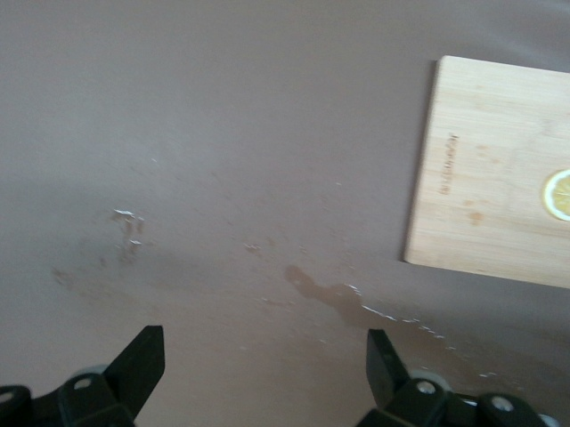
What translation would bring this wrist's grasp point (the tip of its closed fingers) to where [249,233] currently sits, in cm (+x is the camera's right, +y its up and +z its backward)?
(-3.5, 4.3, -25.1)

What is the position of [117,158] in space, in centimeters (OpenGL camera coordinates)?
(-20.7, 7.1, -41.6)

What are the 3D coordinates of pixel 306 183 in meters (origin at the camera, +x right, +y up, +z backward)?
(0.023, 0.040, -0.412)

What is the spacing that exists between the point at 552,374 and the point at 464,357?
0.107 metres

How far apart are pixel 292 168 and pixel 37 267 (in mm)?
337

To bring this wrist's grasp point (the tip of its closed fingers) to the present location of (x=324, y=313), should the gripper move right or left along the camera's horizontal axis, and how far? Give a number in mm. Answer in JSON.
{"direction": "right", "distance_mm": 55}

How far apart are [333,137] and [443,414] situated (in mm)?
347

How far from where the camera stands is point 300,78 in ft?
1.338

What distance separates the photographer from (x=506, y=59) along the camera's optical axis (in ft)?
1.316

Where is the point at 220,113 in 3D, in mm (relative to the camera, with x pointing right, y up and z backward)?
(-80, 124, -411)

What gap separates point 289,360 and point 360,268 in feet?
0.467

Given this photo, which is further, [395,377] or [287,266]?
[287,266]

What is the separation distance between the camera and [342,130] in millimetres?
408

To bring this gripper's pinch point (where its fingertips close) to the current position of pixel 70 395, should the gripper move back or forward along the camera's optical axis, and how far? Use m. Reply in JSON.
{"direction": "back", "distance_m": 0.064}

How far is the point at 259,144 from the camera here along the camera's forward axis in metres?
0.412

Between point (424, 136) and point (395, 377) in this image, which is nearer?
point (395, 377)

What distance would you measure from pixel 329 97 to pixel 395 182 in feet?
0.419

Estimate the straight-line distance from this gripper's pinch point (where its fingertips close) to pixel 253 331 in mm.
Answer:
268

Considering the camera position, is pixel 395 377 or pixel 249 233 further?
pixel 249 233

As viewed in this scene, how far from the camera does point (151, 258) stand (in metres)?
0.419

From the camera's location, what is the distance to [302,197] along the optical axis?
41.2 centimetres

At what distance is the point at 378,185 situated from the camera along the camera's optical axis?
409 mm

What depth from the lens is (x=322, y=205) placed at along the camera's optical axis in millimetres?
412

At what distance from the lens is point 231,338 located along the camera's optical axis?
42.0cm

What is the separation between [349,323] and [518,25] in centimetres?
40.3
